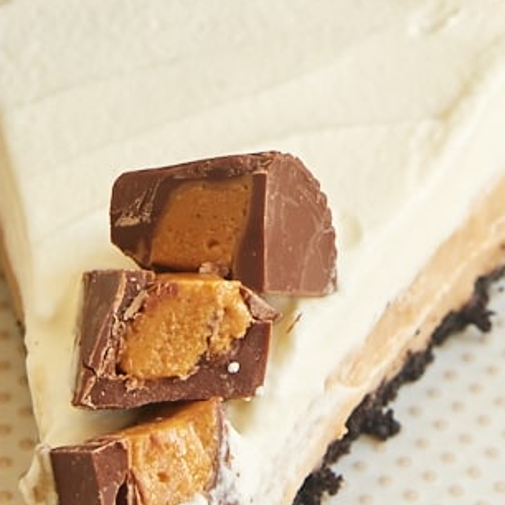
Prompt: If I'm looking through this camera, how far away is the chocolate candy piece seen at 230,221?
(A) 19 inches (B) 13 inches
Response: B

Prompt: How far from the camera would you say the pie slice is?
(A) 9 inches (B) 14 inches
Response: B

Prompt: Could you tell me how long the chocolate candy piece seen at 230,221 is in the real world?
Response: 1 inch.

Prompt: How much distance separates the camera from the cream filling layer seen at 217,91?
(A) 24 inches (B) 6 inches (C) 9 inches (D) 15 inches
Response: D

